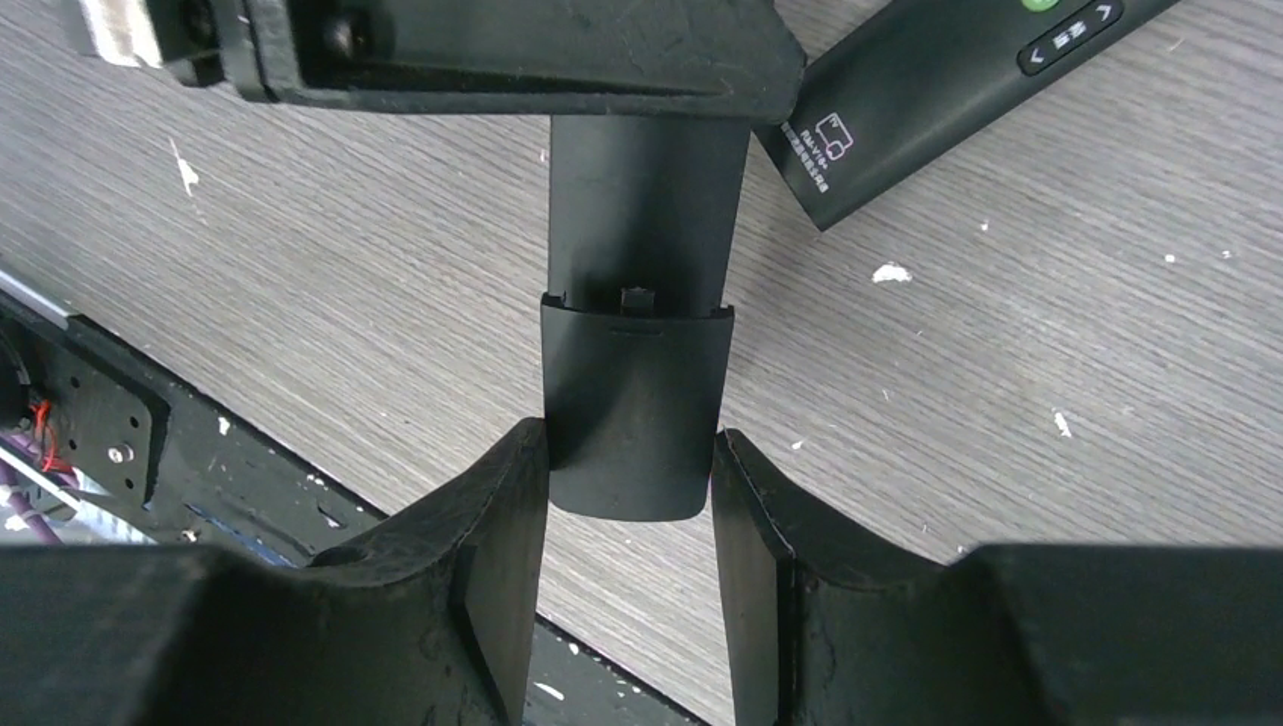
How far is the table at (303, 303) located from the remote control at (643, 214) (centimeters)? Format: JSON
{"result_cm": 20.6}
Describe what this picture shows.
Black gripper jaws close around the end of a black device with a sliding cover, above a grey wood-grain surface with another black device lying at the upper right.
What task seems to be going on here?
Handling a remote's battery cover
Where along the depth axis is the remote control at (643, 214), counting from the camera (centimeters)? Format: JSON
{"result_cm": 12.1}
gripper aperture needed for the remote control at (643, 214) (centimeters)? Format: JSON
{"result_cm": 3.9}
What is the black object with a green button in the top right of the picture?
It is a remote control.
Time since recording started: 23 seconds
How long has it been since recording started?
It has been 23 seconds since recording started.
